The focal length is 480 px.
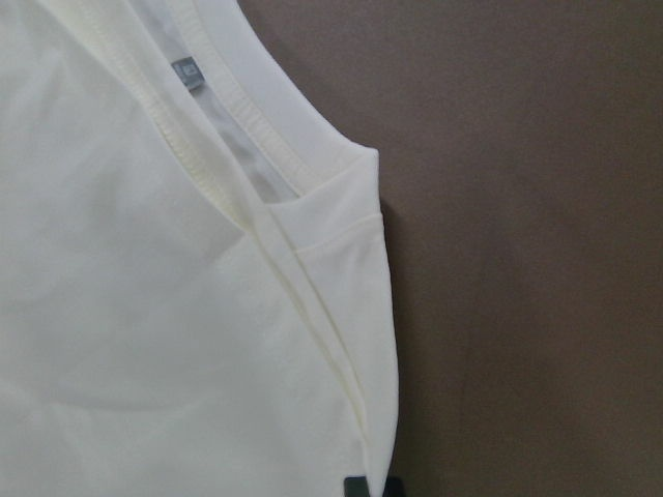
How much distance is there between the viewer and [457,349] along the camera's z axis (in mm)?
179

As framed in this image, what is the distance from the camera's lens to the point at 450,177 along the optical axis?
0.183 metres

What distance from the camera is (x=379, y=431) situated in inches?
6.51

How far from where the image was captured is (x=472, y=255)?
0.590 feet

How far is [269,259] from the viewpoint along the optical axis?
0.629ft

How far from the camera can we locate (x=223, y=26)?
205mm

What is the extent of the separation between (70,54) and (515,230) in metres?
0.209

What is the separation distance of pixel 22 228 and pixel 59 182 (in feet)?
0.091

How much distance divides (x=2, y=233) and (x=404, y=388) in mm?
194

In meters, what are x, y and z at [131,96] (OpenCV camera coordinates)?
(-0.090, -0.067, 0.212)

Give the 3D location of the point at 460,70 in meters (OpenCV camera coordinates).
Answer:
(0.049, -0.068, 0.185)

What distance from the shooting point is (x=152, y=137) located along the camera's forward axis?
20.9 cm

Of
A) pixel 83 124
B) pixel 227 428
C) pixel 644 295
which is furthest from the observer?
pixel 83 124

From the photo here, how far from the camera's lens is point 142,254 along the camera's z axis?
206 millimetres

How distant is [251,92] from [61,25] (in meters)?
0.101

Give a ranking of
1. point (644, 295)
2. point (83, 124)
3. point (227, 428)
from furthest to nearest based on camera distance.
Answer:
point (83, 124)
point (227, 428)
point (644, 295)

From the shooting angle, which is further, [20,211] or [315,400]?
[20,211]

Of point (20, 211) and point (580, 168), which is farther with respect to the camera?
point (20, 211)

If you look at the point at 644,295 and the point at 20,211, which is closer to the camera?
the point at 644,295

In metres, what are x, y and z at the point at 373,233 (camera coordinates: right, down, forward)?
(0.016, -0.005, 0.184)

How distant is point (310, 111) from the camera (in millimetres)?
195

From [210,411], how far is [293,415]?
0.036 metres

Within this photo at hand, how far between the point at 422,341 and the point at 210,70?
14.2 cm
